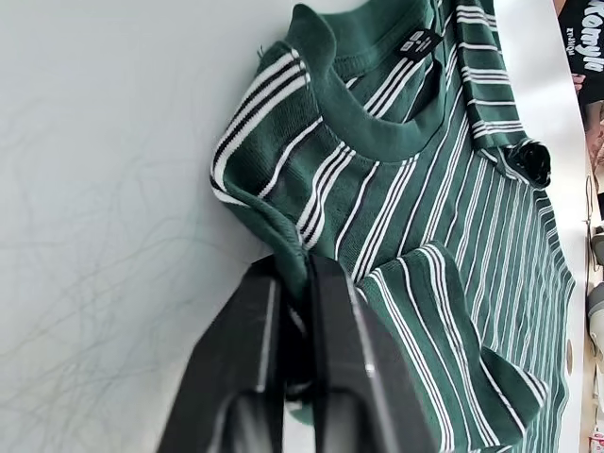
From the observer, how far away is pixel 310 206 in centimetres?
10.5

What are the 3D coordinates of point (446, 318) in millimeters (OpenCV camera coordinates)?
(82, 42, 160)

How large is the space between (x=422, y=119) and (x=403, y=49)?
3.8cm

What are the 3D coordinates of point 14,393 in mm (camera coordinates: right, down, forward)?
(-65, 34, 64)

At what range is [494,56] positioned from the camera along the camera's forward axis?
220 millimetres

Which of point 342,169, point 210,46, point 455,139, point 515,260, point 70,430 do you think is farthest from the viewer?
point 515,260

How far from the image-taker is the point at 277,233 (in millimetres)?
86

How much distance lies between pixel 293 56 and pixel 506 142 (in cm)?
21.9

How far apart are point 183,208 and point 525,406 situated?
0.698 ft

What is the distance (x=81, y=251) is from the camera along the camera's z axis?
0.07m

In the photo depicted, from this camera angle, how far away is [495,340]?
22.5 cm

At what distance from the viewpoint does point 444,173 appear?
0.614ft

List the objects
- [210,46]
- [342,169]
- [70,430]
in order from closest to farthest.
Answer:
[70,430], [210,46], [342,169]

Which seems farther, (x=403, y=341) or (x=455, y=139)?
(x=455, y=139)

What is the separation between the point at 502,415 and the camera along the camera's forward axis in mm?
164

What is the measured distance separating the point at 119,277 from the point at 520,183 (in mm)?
343

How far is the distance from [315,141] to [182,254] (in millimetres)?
65

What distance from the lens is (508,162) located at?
0.25 m

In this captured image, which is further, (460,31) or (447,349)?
(460,31)

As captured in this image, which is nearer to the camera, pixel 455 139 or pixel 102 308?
pixel 102 308

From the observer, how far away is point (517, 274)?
27.1 cm

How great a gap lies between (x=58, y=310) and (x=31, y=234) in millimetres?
19

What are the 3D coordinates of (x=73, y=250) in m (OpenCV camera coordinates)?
(-0.057, 0.002, 0.072)
